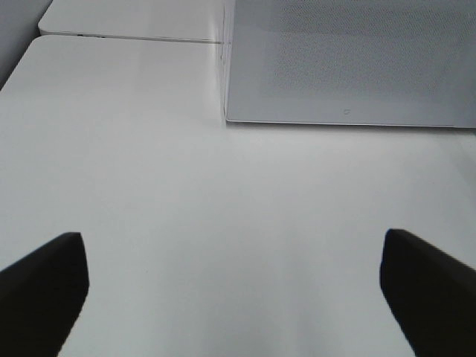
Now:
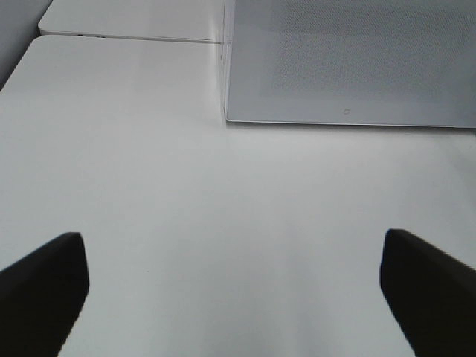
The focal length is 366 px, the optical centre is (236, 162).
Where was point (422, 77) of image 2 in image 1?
[422, 77]
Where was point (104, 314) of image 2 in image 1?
[104, 315]
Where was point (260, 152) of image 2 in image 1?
[260, 152]
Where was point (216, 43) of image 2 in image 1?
[215, 43]
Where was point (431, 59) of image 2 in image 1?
[431, 59]
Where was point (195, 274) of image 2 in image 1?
[195, 275]
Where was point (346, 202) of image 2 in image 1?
[346, 202]
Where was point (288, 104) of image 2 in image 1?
[288, 104]
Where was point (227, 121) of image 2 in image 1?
[228, 121]
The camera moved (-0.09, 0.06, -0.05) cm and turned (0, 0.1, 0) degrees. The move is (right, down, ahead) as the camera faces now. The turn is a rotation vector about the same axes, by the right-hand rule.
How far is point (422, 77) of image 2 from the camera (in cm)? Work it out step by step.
Same point in image 1: (422, 77)
Lens distortion: small
Corrected for the turn = (422, 77) rotated by (0, -0.1, 0) degrees = (421, 77)
Shift in x = 421 - 422 = -1 px, too small to triangulate
Estimated depth ≈ 48.5 cm
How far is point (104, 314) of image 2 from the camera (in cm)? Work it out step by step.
Same point in image 1: (104, 315)
Lens distortion: small
Corrected for the turn = (104, 315) rotated by (0, -0.1, 0) degrees = (103, 315)
Shift in x = 103 - 104 = -1 px, too small to triangulate
Estimated depth ≈ 35.5 cm
